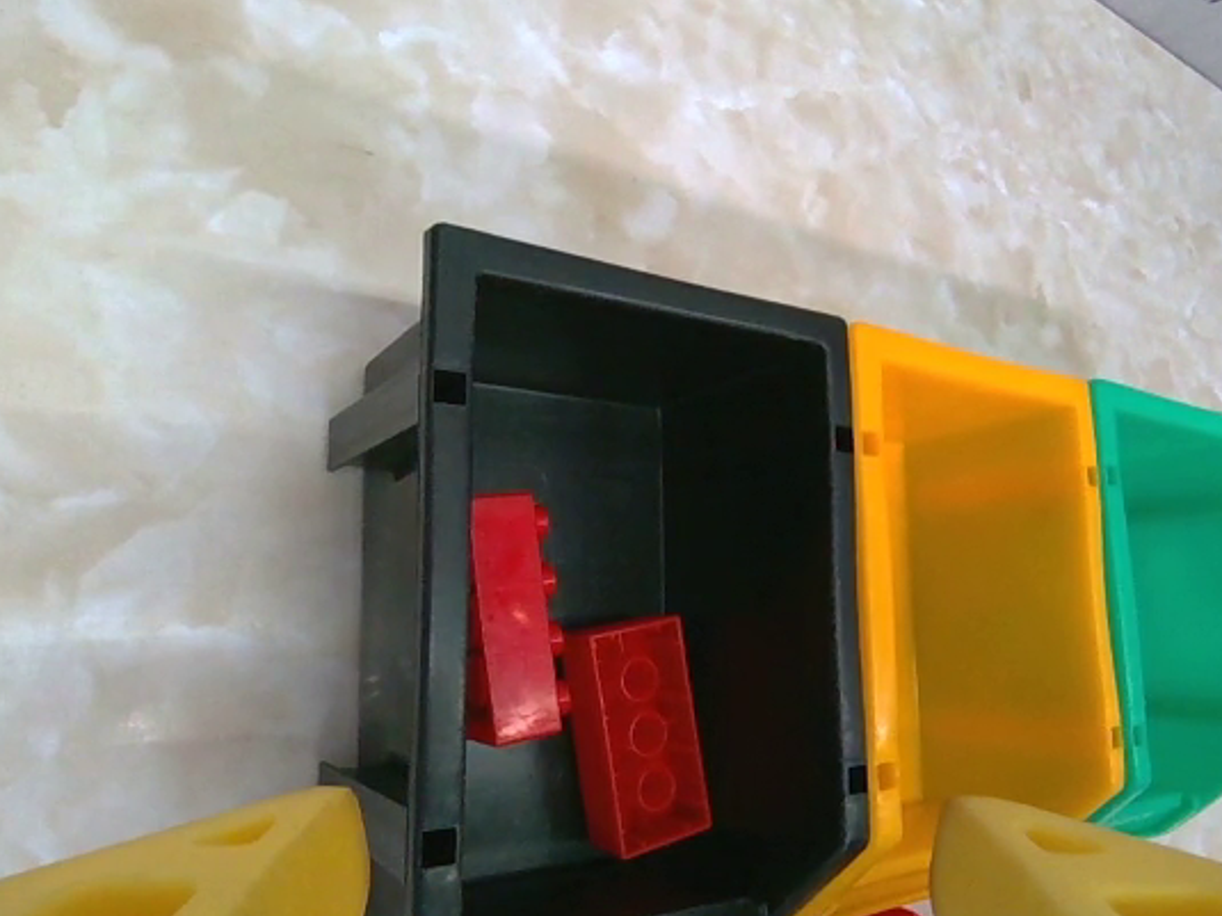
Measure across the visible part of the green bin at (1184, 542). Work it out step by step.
Real size ≈ 17.7 cm
Edges: (1184, 404), (1186, 818)
Size in the image = √((1186 − 1184)² + (818 − 404)²) = 414 px
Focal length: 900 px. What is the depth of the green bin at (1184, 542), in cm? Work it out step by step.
Depth = focal length × real size / size in the image = 900 × 17.7 / 414 = 38.5 cm
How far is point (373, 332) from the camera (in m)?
0.26
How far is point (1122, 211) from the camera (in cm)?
49.9
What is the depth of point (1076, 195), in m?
0.47
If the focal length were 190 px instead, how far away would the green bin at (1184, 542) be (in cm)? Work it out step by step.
Depth = focal length × real size / size in the image = 190 × 17.7 / 414 = 8.1 cm
